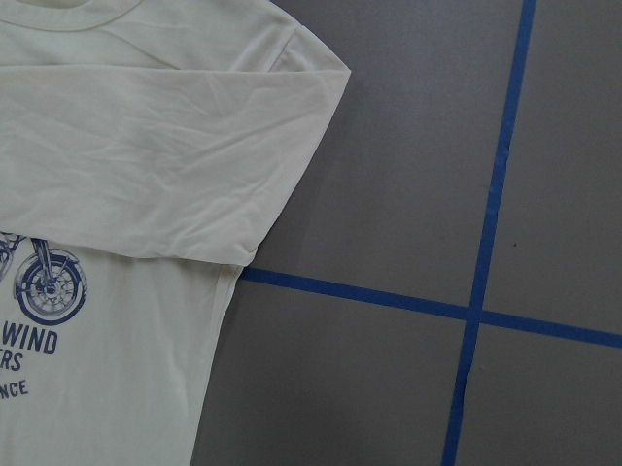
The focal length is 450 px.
(1) I'm checking: the point at (361, 32) further than 500 mm from the camera? (Y/N)
Solution: N
(2) I want to know how far the point at (290, 62) is from the camera. I need it in mm.
Solution: 335
(3) Where along the depth axis is the point at (546, 71), counting from the camera, in mm?
Solution: 343
(4) What's the z-distance of the point at (369, 297) from the camera, in mm?
Solution: 333
(5) Is the point at (570, 374) more than 190 mm from where the picture was taken? (Y/N)
Solution: Y
